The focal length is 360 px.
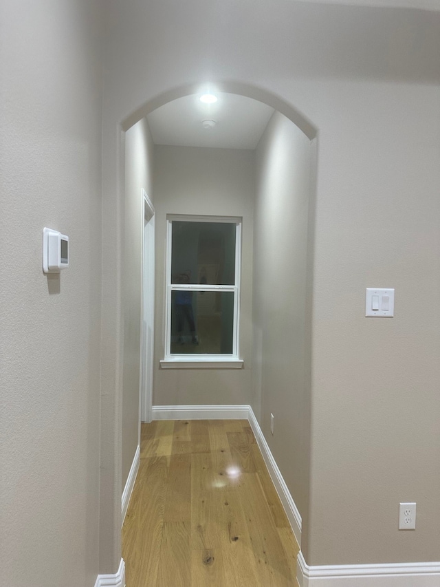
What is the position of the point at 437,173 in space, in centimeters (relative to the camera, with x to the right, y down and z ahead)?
(94, -52, 155)

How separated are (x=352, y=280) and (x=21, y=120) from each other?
1.29 metres

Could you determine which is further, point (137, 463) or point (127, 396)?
point (137, 463)

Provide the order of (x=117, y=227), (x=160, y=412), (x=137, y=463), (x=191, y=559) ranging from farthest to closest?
(x=160, y=412) > (x=137, y=463) > (x=191, y=559) > (x=117, y=227)

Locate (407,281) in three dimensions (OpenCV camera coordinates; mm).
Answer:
(809, -53, 1555)

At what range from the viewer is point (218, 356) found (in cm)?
362

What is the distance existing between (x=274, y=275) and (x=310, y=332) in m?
1.06

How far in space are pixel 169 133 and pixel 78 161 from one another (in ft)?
6.98

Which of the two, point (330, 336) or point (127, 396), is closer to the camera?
point (330, 336)

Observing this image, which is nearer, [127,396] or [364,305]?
[364,305]

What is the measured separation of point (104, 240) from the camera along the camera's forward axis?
147 centimetres

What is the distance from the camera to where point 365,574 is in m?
1.54

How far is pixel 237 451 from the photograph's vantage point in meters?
2.86

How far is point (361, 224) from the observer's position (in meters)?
1.54

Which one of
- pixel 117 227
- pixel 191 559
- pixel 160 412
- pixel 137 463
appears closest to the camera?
pixel 117 227

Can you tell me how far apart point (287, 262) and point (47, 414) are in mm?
1642

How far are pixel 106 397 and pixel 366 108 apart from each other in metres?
1.63

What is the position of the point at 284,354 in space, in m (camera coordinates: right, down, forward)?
(0.40, 0.38, 2.25)

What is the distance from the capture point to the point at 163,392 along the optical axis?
11.3 feet

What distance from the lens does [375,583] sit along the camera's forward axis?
1.55m

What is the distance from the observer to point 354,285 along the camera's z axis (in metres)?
1.54

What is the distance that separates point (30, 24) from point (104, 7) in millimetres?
794

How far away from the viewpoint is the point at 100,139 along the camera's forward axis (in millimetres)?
1436
